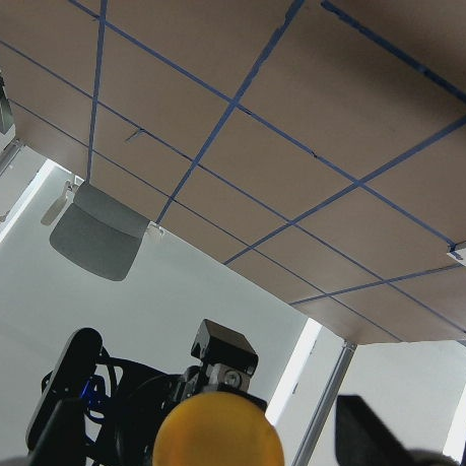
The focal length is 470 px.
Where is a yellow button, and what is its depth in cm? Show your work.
Pixel: (216, 441)
Edges: (155, 439), (278, 439)
Size in the image = 278 − 155 = 123 px
Actual size ≈ 4.4 cm
Distance = focal length × actual size / size in the image = 470 × 4.4 / 123 = 16.8 cm
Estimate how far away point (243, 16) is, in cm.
58.5
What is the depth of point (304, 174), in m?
0.82
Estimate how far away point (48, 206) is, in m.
2.40
